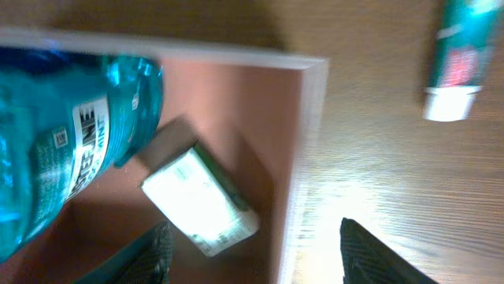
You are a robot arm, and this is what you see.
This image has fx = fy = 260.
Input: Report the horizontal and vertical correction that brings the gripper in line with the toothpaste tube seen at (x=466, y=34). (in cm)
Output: right by 13.3, up by 6.6
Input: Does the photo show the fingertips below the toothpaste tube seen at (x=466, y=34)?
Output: yes
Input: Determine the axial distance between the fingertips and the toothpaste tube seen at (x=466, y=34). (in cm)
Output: 9.8
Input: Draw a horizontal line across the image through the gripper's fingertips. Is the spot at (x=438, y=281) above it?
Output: no
